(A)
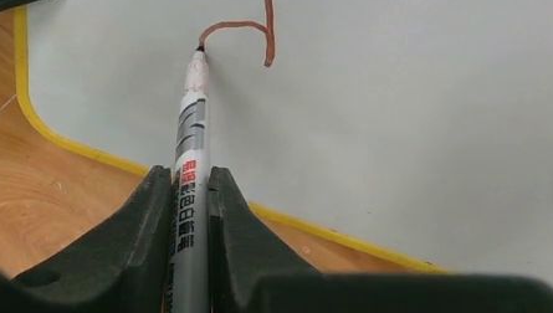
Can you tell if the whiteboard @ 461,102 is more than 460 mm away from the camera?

No

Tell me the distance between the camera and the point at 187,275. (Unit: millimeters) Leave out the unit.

106

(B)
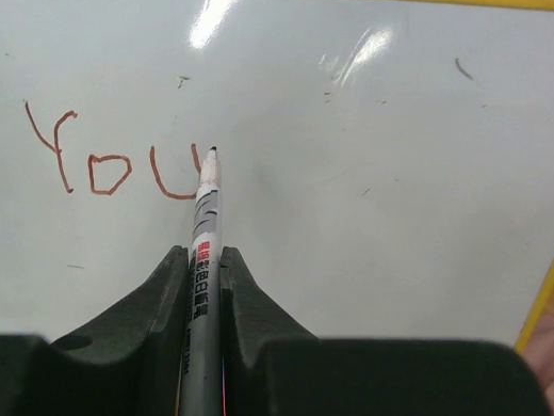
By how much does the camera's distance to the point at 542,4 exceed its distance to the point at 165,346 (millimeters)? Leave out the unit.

131

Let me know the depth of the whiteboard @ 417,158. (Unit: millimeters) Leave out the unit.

243

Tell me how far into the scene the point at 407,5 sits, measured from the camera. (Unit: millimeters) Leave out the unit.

211

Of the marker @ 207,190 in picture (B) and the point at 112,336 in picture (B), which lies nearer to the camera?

point at 112,336 in picture (B)

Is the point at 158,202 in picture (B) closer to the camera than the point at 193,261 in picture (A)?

No

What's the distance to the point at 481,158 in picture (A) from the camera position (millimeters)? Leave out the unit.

206

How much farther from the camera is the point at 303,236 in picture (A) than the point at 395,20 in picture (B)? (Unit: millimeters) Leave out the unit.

57

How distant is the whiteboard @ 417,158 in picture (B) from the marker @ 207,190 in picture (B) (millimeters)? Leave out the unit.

124

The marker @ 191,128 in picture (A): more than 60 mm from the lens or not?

Yes

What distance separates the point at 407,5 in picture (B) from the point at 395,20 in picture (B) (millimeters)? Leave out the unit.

8

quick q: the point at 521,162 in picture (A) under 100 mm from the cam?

No

